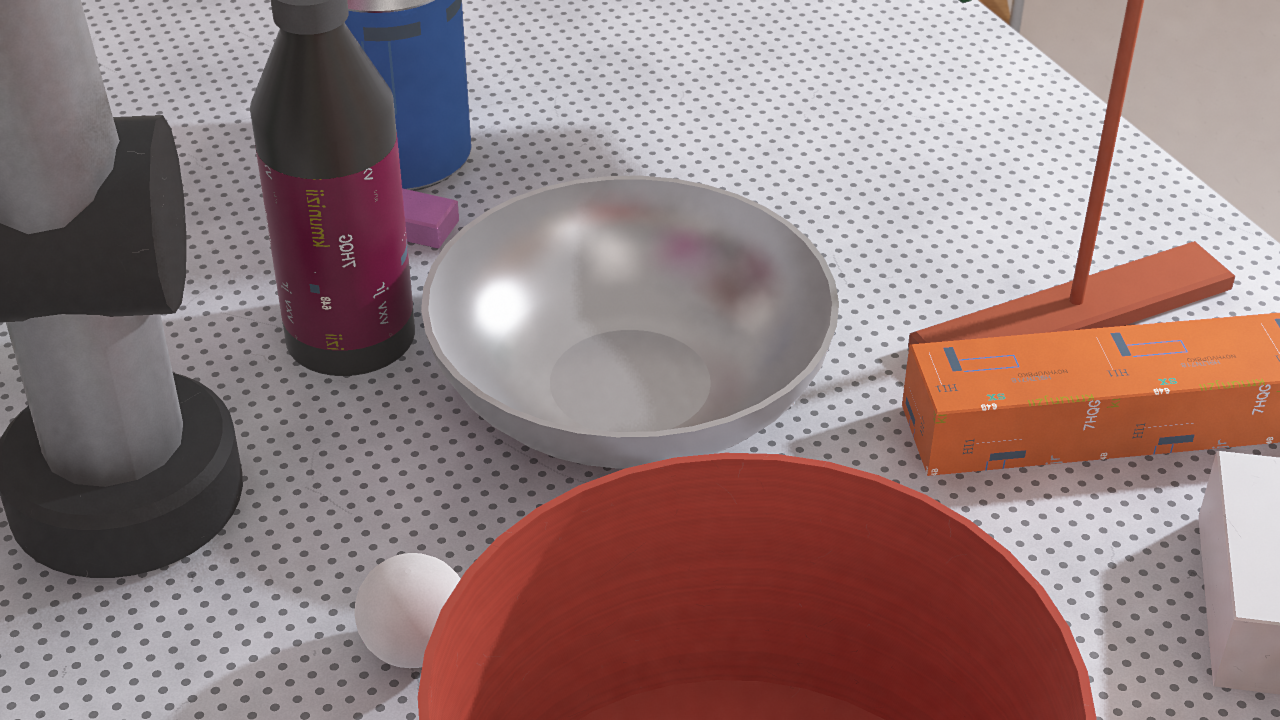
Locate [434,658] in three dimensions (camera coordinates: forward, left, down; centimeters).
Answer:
(57.0, 6.2, 9.0)

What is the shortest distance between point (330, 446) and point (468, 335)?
77 mm

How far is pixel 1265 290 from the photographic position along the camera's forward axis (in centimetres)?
89.0

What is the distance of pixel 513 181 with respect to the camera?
3.133 feet

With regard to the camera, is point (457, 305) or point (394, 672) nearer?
point (394, 672)

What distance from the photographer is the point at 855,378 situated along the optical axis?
0.841 meters

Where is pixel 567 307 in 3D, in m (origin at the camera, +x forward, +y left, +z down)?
(0.864, 0.033, -0.024)

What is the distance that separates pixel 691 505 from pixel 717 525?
0.56 inches

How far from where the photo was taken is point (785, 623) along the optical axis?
683 millimetres

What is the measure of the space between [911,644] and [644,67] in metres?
0.468

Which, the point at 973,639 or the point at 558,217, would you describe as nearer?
the point at 973,639

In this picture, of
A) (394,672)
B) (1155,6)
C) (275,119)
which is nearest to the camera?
(394,672)

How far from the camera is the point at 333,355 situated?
833mm

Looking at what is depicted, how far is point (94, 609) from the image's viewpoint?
73.5cm

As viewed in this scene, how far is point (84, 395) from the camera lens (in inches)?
27.81

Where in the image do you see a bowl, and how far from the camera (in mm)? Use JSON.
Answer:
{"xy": [630, 318], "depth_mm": 865}

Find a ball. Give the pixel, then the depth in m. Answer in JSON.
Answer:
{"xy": [403, 606], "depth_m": 0.686}

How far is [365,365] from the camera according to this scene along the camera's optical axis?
83.9 cm

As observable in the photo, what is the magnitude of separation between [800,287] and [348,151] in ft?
0.681
